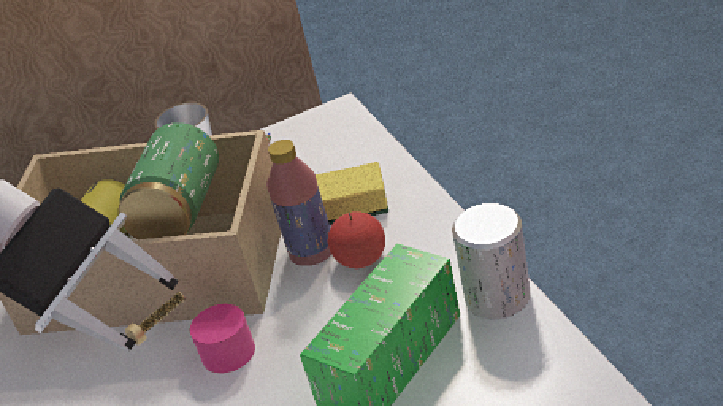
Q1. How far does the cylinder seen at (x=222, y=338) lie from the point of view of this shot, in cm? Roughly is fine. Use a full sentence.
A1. Seen from the camera, the cylinder seen at (x=222, y=338) lies at a depth of 116 cm.

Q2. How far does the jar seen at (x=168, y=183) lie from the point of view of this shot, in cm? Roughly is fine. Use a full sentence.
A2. Seen from the camera, the jar seen at (x=168, y=183) lies at a depth of 120 cm.

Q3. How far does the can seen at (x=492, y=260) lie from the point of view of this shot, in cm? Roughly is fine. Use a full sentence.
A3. Seen from the camera, the can seen at (x=492, y=260) lies at a depth of 111 cm.

